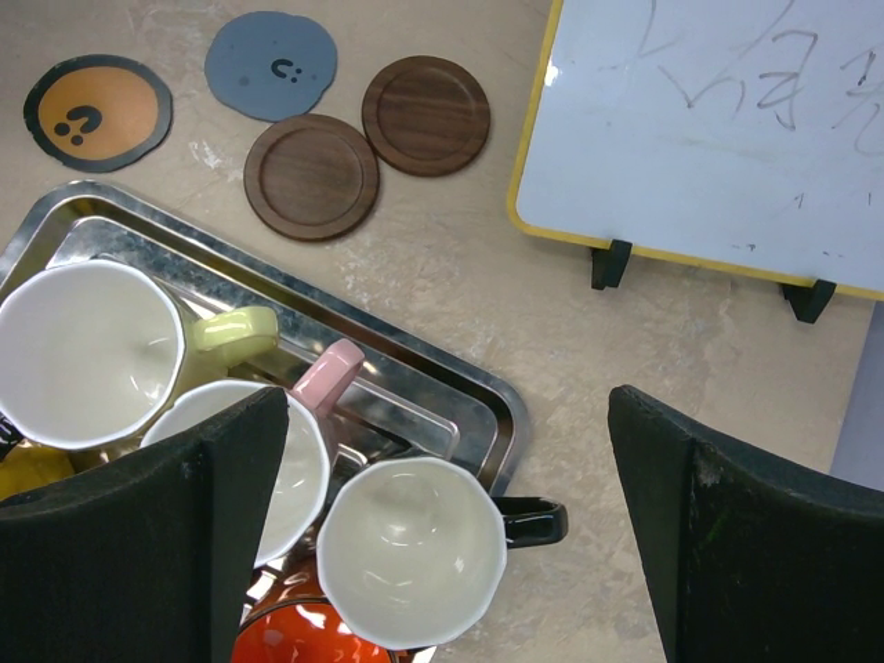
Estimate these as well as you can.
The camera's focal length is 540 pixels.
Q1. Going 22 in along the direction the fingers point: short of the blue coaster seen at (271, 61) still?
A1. no

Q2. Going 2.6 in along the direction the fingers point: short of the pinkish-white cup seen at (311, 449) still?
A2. no

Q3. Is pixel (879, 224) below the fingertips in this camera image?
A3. no

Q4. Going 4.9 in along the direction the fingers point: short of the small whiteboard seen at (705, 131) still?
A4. yes

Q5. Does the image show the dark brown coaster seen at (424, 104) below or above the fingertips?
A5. above

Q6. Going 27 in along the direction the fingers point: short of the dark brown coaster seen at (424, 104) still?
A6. no

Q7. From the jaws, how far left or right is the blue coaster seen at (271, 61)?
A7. 12 cm left

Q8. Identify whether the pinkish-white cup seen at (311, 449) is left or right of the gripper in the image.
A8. left

